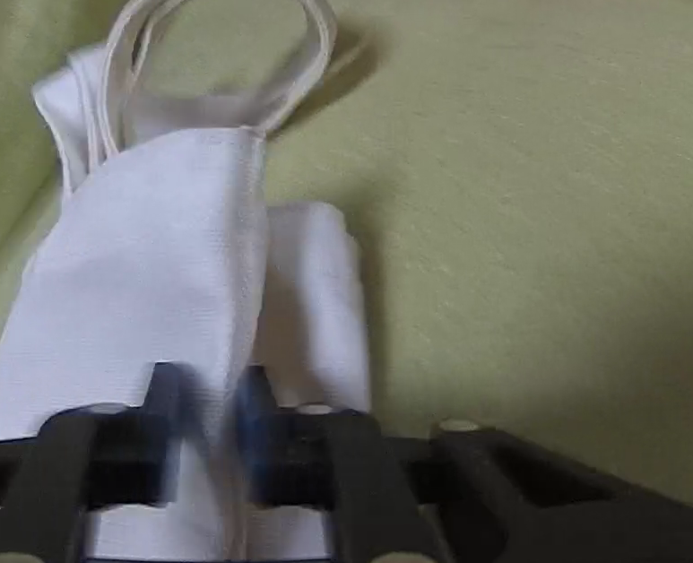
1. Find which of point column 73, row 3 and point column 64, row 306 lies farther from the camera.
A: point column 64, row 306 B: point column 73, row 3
B: point column 73, row 3
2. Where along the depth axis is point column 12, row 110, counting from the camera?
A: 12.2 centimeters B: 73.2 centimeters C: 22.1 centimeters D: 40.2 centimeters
D: 40.2 centimeters
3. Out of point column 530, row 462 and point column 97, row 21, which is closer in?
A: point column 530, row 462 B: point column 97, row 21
A: point column 530, row 462
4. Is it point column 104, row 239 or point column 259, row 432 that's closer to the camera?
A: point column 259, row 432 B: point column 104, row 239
A: point column 259, row 432
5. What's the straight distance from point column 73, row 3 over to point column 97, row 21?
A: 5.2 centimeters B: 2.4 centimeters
B: 2.4 centimeters
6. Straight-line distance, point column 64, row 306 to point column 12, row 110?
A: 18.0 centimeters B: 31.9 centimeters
B: 31.9 centimeters
